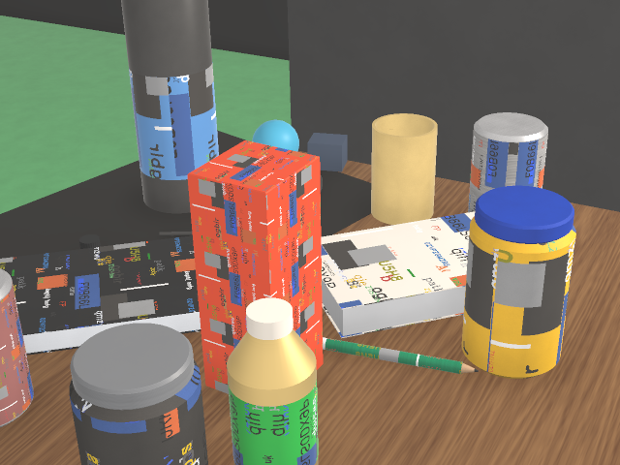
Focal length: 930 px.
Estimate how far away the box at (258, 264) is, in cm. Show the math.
True span ≈ 9.7 cm
Endpoints: (195, 270), (321, 259)
Apparent span = √((321 - 195)² + (270 - 259)²) = 126 px
Distance = focal length × true span / apparent span = 930 × 9.7 / 126 = 71.6 cm
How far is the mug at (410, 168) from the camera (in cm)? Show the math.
True span ≈ 6.5 cm
Endpoints: (372, 168), (435, 169)
Apparent span = √((435 - 372)² + (169 - 168)²) = 63 px
Distance = focal length × true span / apparent span = 930 × 6.5 / 63 = 96.0 cm
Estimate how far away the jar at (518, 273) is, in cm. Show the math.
True span ≈ 15.3 cm
Endpoints: (509, 378), (527, 186)
Apparent span = √((527 - 509)² + (378 - 186)²) = 193 px
Distance = focal length × true span / apparent span = 930 × 15.3 / 193 = 73.7 cm
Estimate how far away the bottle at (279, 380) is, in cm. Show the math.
True span ≈ 5.7 cm
Endpoints: (228, 382), (316, 380)
Apparent span = √((316 - 228)² + (382 - 380)²) = 88 px
Distance = focal length × true span / apparent span = 930 × 5.7 / 88 = 60.2 cm
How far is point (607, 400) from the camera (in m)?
0.72
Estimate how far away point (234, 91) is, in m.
3.46
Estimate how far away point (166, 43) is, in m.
0.93
